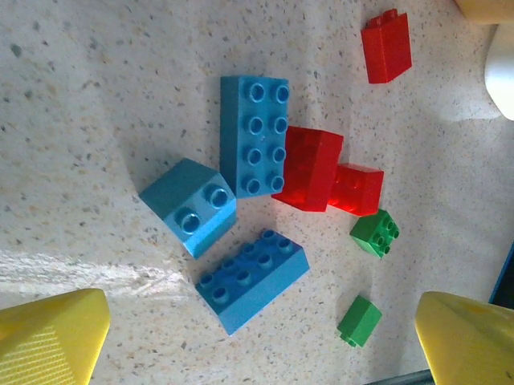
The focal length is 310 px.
### To slip past the red lego near column 386, row 42 without contact, should the gripper travel along the left or right part of the frame?
left

### Name the side of the blue studded plastic brick near column 254, row 102 where the red lego near column 386, row 42 is, right or left.
right

### With a dark bar growing down from the image's top, would the blue studded plastic brick near column 254, row 102 stay uncovered longer than the long blue lego near column 249, row 280?
no

